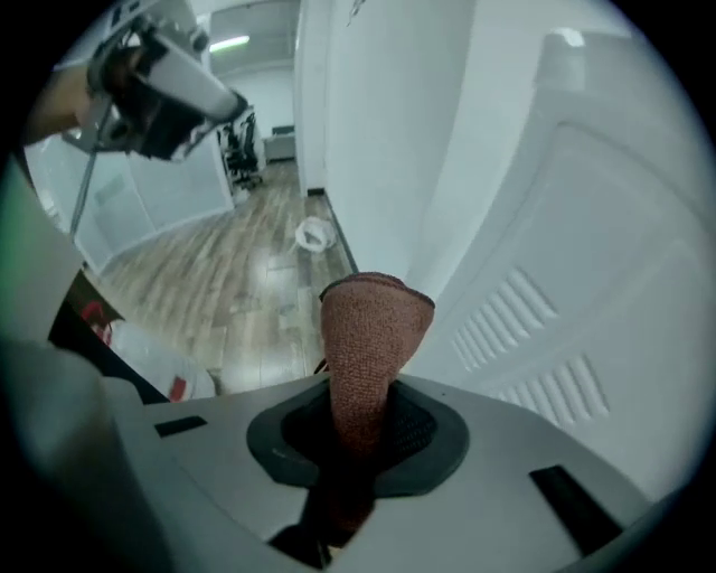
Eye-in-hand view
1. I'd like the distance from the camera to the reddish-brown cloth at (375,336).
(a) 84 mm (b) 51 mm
a
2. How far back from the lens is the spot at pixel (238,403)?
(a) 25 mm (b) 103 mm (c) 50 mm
c
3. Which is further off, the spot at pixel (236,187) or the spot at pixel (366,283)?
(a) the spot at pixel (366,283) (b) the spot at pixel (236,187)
b
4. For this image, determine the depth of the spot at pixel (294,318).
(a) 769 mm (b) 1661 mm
a
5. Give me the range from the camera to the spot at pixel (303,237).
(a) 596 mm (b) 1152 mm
b
